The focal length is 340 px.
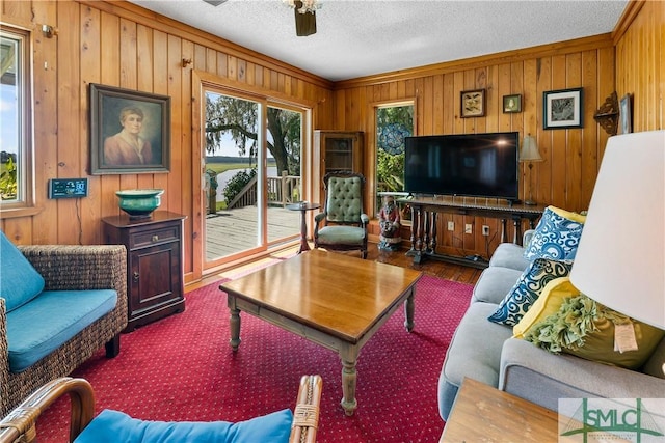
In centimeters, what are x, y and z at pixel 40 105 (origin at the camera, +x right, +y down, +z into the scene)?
(-206, -82, 241)

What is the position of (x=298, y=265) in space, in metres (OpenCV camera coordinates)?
(-0.27, 0.34, 2.69)

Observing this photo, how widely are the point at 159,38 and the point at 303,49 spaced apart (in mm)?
1526

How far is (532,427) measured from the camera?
2.84 ft

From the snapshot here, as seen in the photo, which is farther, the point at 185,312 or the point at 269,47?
the point at 269,47

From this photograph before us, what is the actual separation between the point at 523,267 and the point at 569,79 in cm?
252

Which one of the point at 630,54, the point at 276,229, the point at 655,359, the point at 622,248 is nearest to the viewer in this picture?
the point at 622,248

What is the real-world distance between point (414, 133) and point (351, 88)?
4.23 feet

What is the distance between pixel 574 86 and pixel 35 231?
5.15 metres

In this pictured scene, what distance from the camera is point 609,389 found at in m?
0.93

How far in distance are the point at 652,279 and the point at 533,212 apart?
10.9 ft

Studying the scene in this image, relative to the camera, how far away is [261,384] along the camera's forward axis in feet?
6.34

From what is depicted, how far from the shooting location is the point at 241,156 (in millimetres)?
4234

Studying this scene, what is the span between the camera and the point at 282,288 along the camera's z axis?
2.20 metres

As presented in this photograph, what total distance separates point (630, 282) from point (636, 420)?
1.82ft

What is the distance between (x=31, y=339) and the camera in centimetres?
156

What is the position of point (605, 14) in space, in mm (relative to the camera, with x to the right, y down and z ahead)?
(2393, -1824, 3000)

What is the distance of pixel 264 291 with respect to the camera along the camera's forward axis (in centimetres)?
215

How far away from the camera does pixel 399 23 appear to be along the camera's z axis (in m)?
3.20

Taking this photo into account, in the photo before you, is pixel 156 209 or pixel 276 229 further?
pixel 276 229

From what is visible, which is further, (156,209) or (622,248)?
(156,209)

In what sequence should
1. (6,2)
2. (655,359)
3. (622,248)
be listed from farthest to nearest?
(6,2) > (655,359) > (622,248)

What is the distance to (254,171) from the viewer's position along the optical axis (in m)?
4.38
